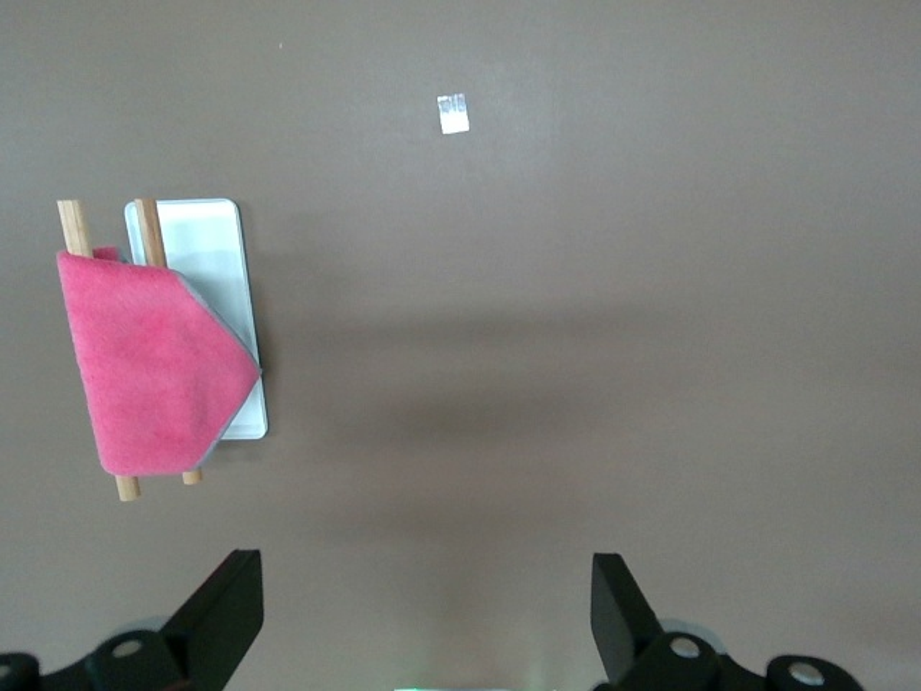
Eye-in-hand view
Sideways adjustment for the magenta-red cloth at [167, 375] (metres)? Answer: 0.231 to the left
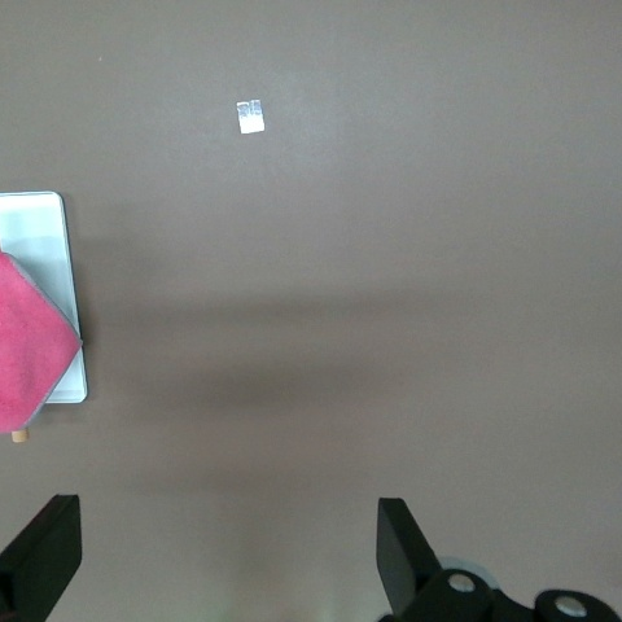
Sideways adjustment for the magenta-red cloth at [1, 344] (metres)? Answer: 0.231 to the left
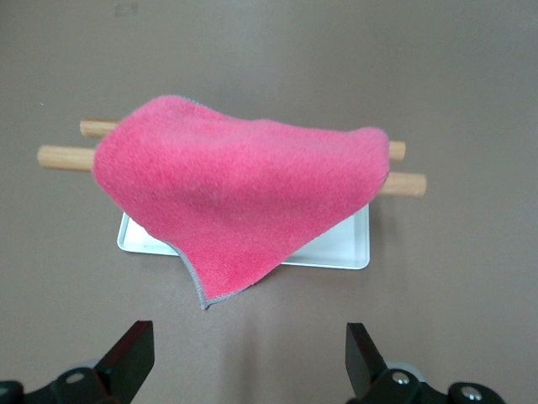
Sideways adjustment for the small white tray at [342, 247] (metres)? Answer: 0.077 to the right
